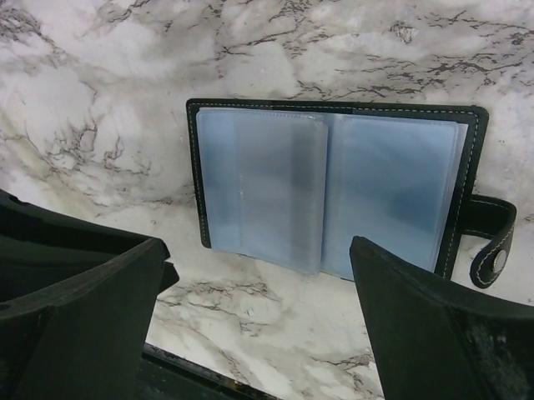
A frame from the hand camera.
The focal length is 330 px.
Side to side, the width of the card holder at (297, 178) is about 97 mm.
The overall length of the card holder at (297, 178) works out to 155 mm.
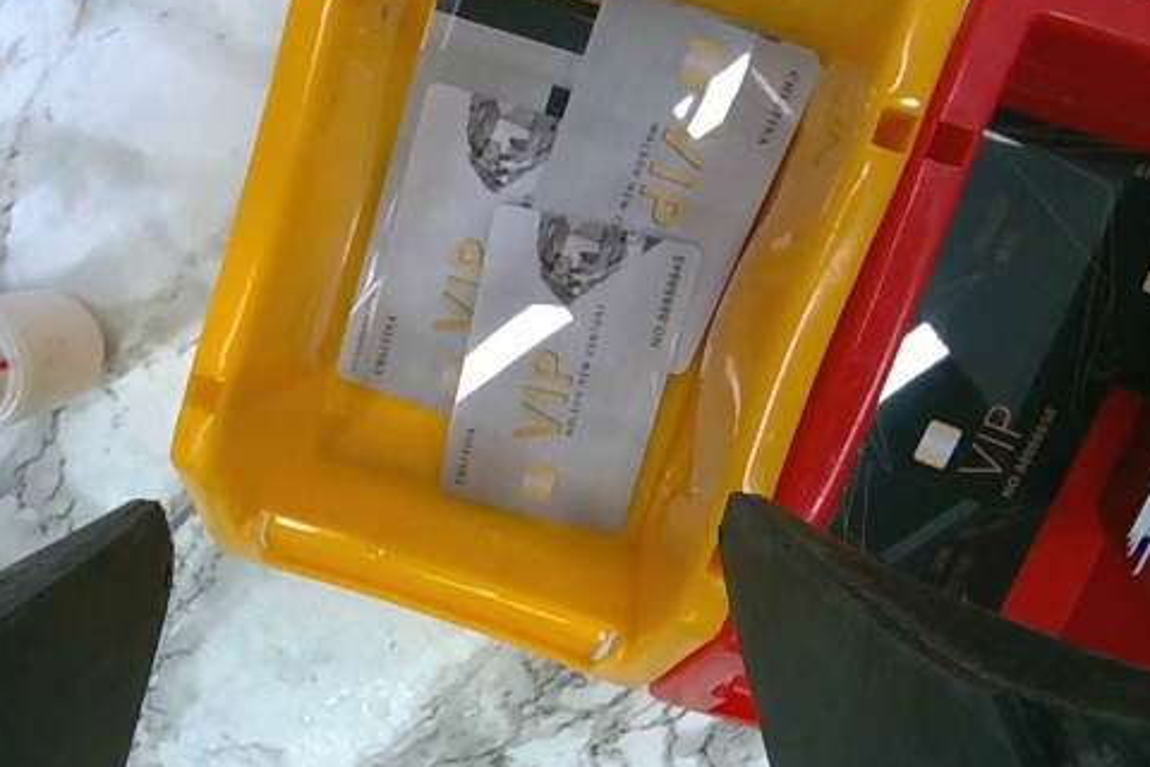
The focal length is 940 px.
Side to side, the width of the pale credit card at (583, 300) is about 53 mm.
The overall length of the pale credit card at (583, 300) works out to 84 mm.
